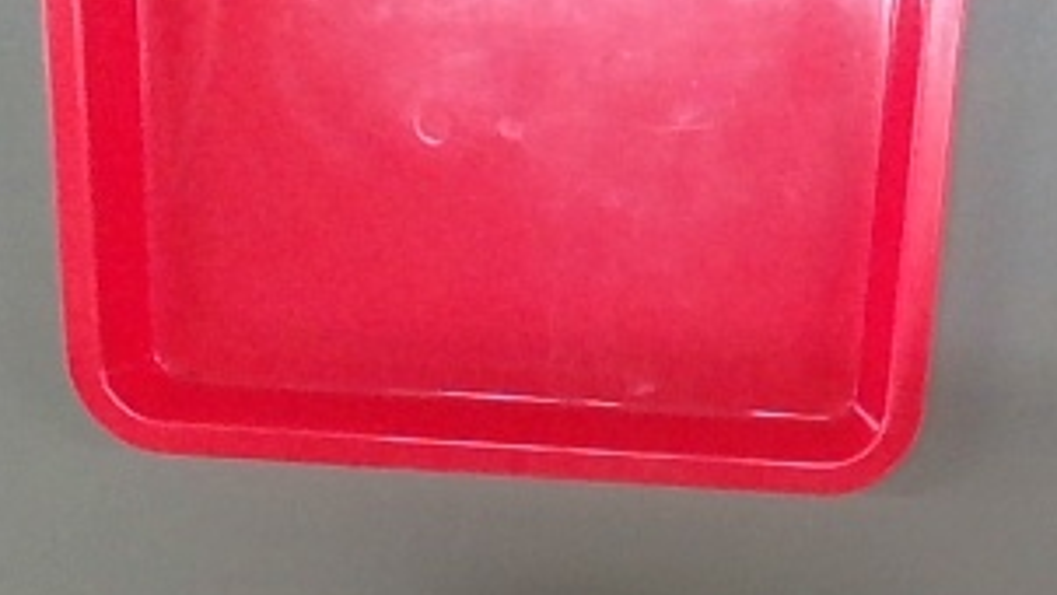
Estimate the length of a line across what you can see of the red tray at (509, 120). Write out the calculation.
True size ≈ 33.2 cm
Opposite edges: (51, 75), (952, 139)
Apparent size = √((952 - 51)² + (139 - 75)²) = 903 px
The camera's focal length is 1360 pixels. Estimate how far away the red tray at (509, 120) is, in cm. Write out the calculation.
Depth = focal length × true size / apparent size = 1360 × 33.2 / 903 = 50.0 cm
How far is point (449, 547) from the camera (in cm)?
57.4
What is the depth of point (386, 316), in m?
0.55
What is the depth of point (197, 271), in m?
0.54
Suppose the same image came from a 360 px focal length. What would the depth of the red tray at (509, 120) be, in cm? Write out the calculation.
Depth = focal length × true size / apparent size = 360 × 33.2 / 903 = 13.2 cm
